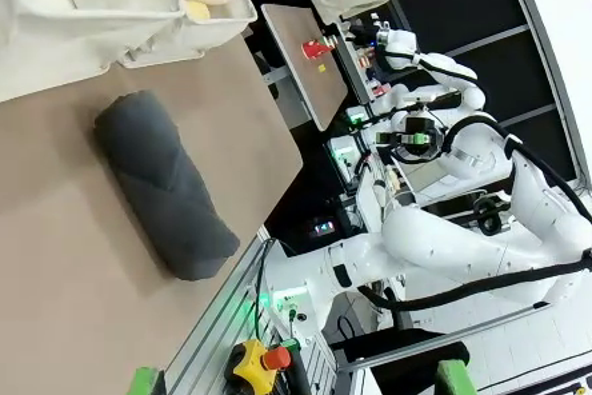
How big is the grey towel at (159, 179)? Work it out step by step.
Physical span ≈ 21.1 cm
Opposite edges: (115, 100), (213, 275)
Span in the image = √((213 − 115)² + (275 − 100)²) = 201 px
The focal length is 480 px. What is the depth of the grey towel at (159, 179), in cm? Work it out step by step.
Distance = focal length × physical span ÷ span in the image = 480 × 21.1 ÷ 201 = 50.4 cm
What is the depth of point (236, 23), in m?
0.70
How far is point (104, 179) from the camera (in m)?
0.48
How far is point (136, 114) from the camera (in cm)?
46.3
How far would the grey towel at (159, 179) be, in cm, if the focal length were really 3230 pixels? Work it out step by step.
Distance = focal length × physical span ÷ span in the image = 3230 × 21.1 ÷ 201 = 339.1 cm
